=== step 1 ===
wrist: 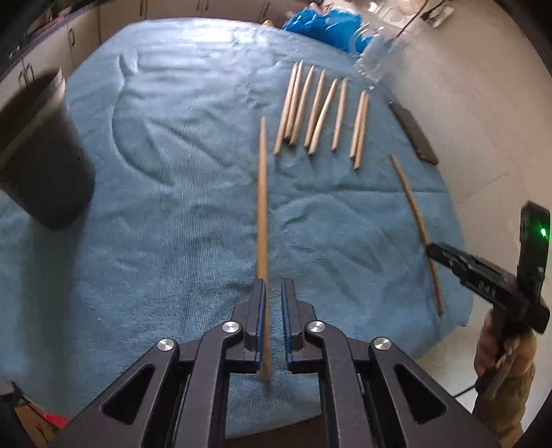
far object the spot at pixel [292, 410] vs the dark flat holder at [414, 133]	The dark flat holder at [414, 133]
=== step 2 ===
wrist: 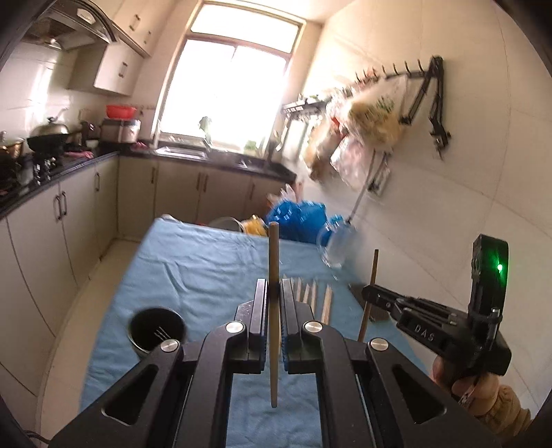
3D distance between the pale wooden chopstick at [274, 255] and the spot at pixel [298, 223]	85.9 cm
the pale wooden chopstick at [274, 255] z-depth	13.4 cm
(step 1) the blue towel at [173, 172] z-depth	15.2 cm
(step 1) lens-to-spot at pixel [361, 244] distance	18.7 cm
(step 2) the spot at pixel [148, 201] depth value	143.0 cm
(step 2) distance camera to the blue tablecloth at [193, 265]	49.9 cm
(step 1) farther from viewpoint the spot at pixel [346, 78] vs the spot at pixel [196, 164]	The spot at pixel [346, 78]
